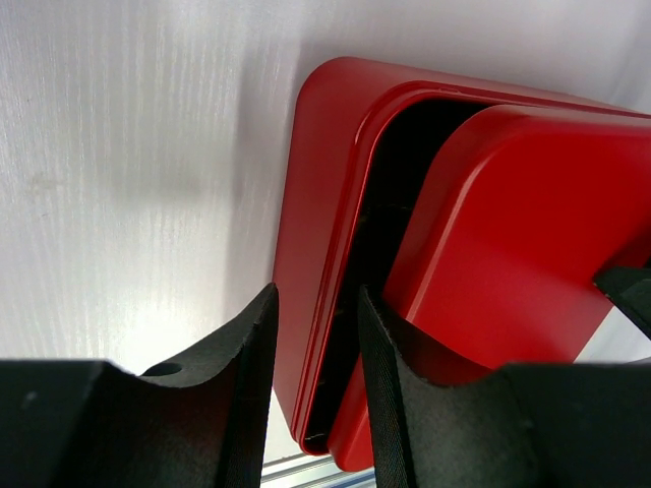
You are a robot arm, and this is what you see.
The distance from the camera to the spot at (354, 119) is 12.5 centimetres.
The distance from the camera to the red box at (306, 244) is 16.0 centimetres.
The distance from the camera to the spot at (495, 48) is 18.9 centimetres.
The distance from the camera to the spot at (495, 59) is 19.2 centimetres.
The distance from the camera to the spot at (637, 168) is 15.3 centimetres.
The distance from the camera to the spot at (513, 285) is 15.7 centimetres.
